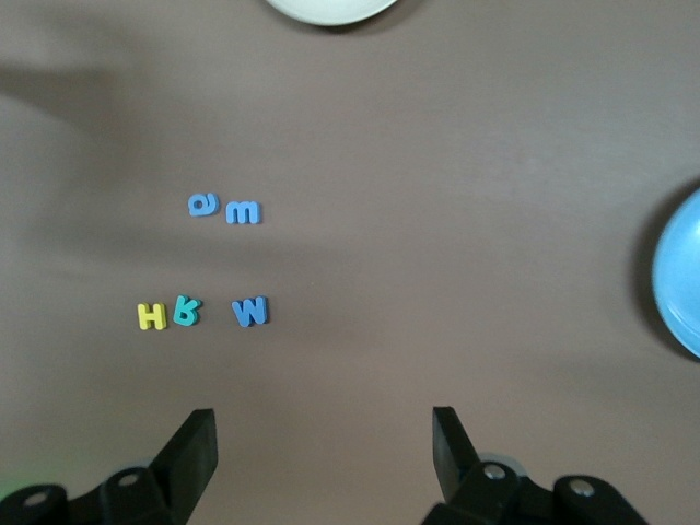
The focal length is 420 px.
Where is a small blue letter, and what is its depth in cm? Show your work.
Position in the image: (248, 311)
Opposite edges: (236, 315), (266, 309)
Size in pixels = sqrt((266 - 236)^2 + (315 - 309)^2) = 31 px
Actual size ≈ 3.7 cm
Distance = focal length * actual size / size in pixels = 420 * 3.7 / 31 = 50.1 cm
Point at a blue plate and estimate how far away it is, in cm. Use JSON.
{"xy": [676, 257], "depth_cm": 40.3}
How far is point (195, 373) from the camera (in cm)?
51.1
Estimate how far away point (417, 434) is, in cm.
47.9
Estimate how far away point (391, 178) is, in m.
0.445
